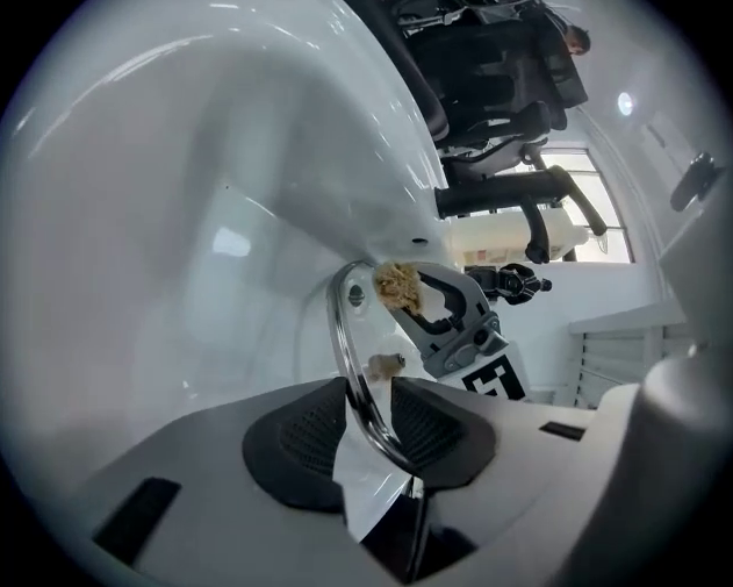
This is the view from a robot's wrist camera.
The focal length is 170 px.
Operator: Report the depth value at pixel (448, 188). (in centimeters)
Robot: About 19.8 centimeters.
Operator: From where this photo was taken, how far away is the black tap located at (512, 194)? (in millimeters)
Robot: The depth is 153 millimeters.
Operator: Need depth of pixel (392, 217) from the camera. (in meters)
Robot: Close to 0.178 meters.
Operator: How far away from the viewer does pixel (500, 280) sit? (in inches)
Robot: It's about 79.3 inches away.
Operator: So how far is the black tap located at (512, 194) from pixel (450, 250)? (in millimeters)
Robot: Approximately 131 millimeters.
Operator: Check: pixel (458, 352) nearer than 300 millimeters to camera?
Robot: Yes
